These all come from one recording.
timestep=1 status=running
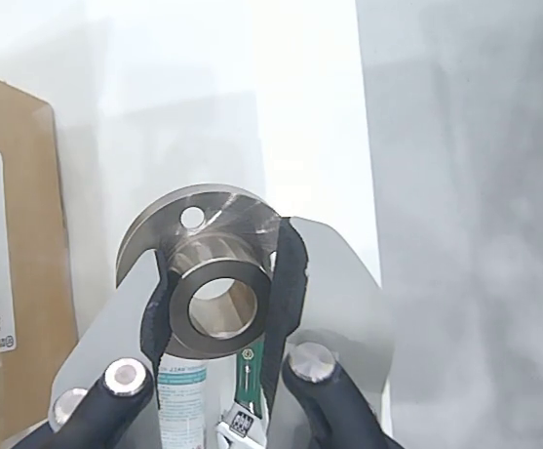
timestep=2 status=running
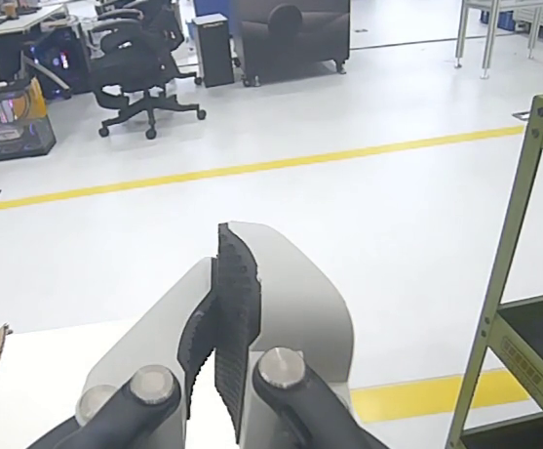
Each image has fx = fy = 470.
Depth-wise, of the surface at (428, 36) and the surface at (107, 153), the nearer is the surface at (107, 153).
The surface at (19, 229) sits 200.8 centimetres from the camera.
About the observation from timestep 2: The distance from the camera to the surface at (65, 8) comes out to 321.8 centimetres.
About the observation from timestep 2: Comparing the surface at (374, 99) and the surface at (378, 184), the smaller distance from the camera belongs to the surface at (378, 184).
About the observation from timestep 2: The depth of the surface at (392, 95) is 308.3 centimetres.
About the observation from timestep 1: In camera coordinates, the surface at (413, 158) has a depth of 88.7 centimetres.
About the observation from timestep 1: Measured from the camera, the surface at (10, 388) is 26.3 centimetres away.
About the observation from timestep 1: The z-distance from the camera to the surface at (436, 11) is 89.9 centimetres.
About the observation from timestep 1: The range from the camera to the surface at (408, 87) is 89.8 centimetres.
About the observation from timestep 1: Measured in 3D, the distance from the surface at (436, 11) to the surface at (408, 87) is 14.7 centimetres.
